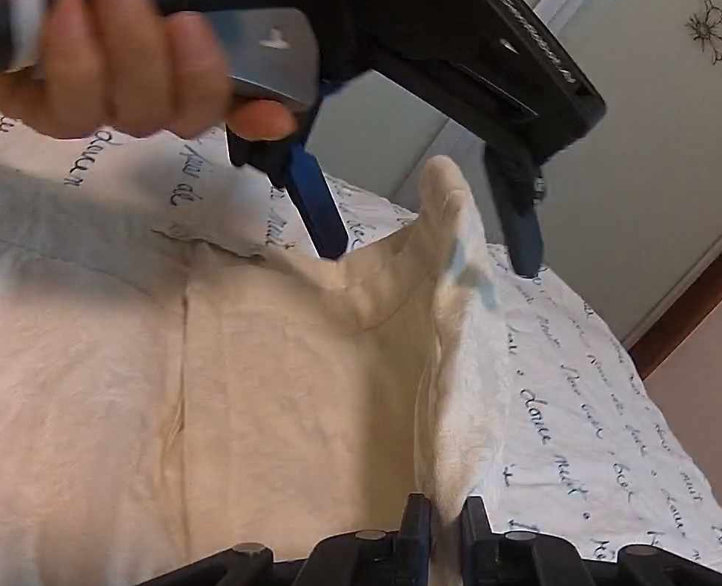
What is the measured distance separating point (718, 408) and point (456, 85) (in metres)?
1.324

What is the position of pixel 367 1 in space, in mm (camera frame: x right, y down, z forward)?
(-1, -98, 168)

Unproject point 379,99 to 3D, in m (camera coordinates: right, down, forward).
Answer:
(0.020, -0.288, 0.791)

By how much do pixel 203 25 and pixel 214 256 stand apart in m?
0.185

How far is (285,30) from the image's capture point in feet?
0.561

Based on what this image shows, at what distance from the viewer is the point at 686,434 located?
1.201 m

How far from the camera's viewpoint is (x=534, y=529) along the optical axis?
0.907 ft

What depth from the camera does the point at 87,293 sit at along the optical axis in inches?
9.71

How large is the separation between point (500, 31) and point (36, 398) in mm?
213

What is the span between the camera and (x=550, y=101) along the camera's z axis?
169 millimetres

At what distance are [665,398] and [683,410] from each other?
0.215ft

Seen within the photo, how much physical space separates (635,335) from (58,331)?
4.682 feet

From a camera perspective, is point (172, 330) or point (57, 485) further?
point (172, 330)

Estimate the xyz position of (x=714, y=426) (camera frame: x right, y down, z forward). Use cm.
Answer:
(86.8, 30.8, 114.1)

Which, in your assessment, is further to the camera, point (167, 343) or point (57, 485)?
point (167, 343)

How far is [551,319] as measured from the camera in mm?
520

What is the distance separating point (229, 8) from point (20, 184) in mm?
190

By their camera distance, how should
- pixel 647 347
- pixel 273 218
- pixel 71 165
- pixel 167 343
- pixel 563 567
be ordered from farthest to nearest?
1. pixel 647 347
2. pixel 273 218
3. pixel 71 165
4. pixel 167 343
5. pixel 563 567

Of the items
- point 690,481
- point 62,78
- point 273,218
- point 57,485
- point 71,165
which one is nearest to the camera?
point 62,78

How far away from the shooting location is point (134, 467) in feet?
0.619

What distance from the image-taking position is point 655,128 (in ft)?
3.091

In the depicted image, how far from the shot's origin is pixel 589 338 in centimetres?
54.0

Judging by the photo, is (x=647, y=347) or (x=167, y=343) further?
(x=647, y=347)
